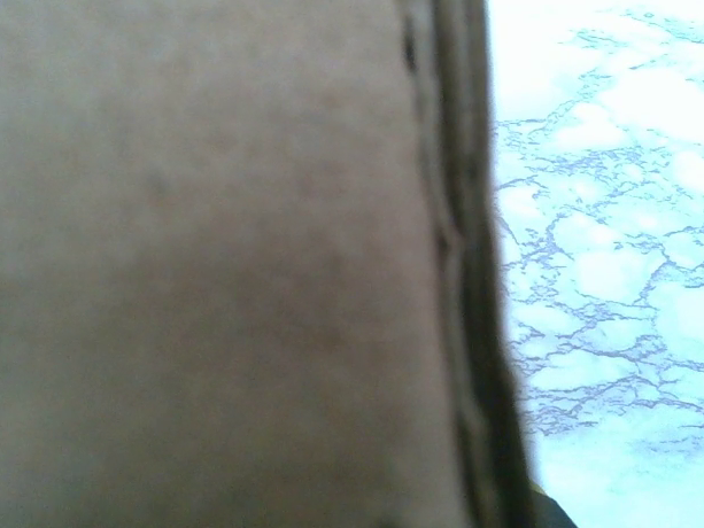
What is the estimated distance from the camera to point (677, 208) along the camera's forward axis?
20.1 cm

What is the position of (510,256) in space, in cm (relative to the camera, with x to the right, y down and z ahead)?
(6.6, -0.3, 18.9)

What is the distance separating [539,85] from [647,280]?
0.10m

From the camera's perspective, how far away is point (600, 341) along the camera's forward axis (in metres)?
0.18

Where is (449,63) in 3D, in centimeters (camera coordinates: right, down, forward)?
(4.9, -10.1, 22.8)

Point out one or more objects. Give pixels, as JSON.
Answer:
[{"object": "paper box", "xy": [209, 262]}]

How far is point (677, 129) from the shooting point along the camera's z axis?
216mm

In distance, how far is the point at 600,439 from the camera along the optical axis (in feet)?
0.54

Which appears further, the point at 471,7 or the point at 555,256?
the point at 471,7

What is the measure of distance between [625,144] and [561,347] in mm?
106

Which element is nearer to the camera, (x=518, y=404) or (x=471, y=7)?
(x=518, y=404)

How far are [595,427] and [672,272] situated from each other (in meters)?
0.08

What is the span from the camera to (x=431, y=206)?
19.9 centimetres

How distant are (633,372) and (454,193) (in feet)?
0.33

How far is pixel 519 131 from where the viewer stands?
0.694 feet

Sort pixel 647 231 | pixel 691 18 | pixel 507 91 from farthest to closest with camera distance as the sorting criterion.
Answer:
pixel 691 18 > pixel 507 91 > pixel 647 231

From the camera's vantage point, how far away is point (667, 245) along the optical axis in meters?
0.19

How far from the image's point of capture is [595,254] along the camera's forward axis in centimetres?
19.1
